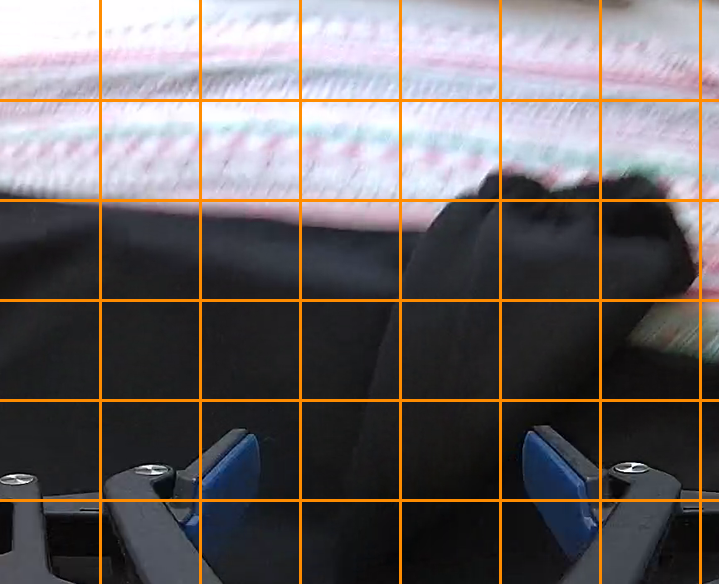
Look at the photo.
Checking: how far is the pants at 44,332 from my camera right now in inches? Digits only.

11.0

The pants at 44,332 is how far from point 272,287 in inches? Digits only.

4.7

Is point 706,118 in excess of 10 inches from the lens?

yes

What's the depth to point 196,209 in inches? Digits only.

14.5

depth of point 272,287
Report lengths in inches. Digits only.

11.5

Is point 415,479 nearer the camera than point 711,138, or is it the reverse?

point 415,479

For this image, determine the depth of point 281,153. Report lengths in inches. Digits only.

16.5

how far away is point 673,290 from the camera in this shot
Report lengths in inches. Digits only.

11.8

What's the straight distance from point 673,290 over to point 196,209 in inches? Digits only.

11.0

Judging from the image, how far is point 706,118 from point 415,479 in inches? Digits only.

18.1

